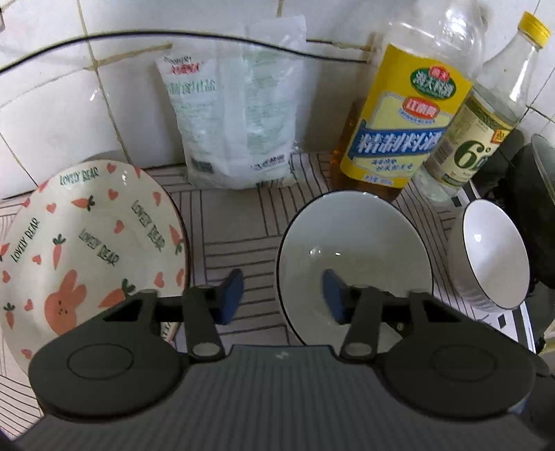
Query: Camera-wise, the striped mat at (239, 226) or the cooking wine bottle at (398, 115), which is closer?
[a] the cooking wine bottle
[b] the striped mat
Result: a
Query: Is it the case that the spot at pixel (415, 414) lies farther from the camera than the vinegar bottle at (478, 115)?
[a] No
[b] Yes
Result: a
Query: What's the z-distance of the cream plate at (79, 239) from the camera?
[a] 108mm
[b] 174mm
[c] 41mm
[d] 67mm
Result: b
